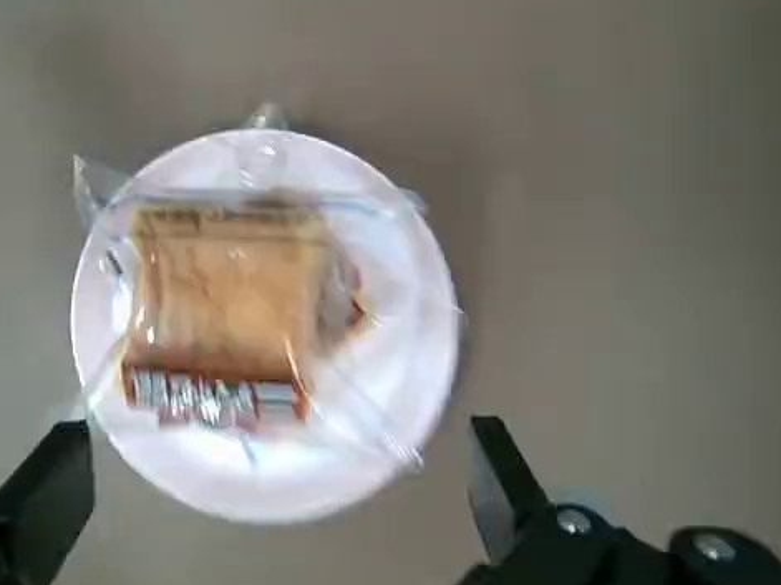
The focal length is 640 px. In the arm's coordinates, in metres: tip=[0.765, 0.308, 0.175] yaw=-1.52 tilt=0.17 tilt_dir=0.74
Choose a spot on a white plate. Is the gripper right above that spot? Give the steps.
White plate: at (291, 483)
Going straight down, the gripper lands at: (313, 365)
Offset right in the picture ≈ -0.024 m
Offset up in the picture ≈ -0.082 m
Picture right, in the arm's axes = (cos(yaw), sin(yaw)) = (cos(-1.52), sin(-1.52)) = (0.051, -0.999)
Picture up, in the arm's axes = (-sin(yaw), cos(yaw)) = (0.999, 0.051)
Move = offset right · picture right + offset up · picture up = -0.024 · (0.051, -0.999) + (-0.082) · (0.999, 0.051) = (-0.083, 0.020) m
New position = tip + move = (0.765, 0.308) + (-0.083, 0.020) = (0.682, 0.328) m
Distance to move = √((-0.083)² + 0.020²) = 0.085 m
Lined up (within 0.02 m)? 0.085 ≥ 0.02, so no
